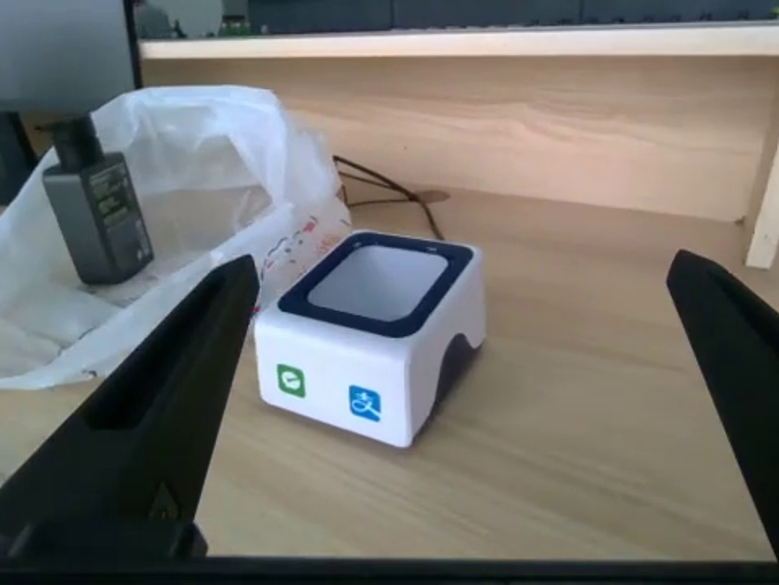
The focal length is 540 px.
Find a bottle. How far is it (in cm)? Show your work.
Location: (90, 186)
Endpoints: (67, 121), (120, 281)
Apparent size = √((120 - 67)² + (281 - 121)²) = 169 px
Real size ≈ 13.4 cm
Distance from the camera = focal length × real size / apparent size = 540 × 13.4 / 169 = 42.8 cm
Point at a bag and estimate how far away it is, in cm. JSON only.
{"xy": [25, 330], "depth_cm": 37.9}
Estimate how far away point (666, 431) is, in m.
0.281
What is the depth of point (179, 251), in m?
0.520
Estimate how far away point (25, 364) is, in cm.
34.1
